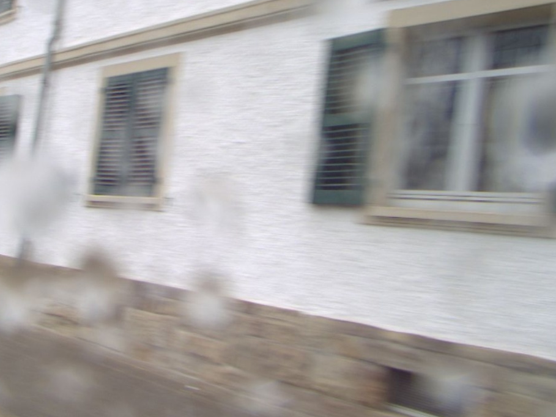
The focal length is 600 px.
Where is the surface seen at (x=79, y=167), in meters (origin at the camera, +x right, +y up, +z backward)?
(-2.74, 0.56, -8.08)

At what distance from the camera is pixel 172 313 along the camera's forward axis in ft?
21.8

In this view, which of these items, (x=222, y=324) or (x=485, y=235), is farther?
(x=222, y=324)

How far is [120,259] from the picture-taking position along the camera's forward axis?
7346mm

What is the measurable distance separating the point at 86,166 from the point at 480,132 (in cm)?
495

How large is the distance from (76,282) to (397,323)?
438cm

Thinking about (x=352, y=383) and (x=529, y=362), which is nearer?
(x=529, y=362)

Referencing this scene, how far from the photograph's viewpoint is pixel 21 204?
8.78 meters

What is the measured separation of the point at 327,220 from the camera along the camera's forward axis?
5856 millimetres

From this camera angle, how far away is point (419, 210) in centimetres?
532

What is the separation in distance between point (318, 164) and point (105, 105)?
3404 millimetres

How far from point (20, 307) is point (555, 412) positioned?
6.81 meters

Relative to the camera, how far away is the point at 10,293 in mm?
8581

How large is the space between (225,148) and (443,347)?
2.99 m

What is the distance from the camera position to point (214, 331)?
245 inches

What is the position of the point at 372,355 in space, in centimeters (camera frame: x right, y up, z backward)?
(78, -121, -531)

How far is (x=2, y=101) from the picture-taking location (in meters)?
9.25

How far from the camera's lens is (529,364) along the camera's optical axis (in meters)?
4.68

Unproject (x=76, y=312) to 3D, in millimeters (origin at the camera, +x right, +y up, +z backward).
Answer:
(-2650, -1315, -7611)

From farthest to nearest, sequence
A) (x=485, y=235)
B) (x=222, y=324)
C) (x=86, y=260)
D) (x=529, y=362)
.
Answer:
(x=86, y=260) → (x=222, y=324) → (x=485, y=235) → (x=529, y=362)

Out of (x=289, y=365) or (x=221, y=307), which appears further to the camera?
(x=221, y=307)

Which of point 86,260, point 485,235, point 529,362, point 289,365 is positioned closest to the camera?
point 529,362

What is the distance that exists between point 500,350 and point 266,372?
2.05 meters
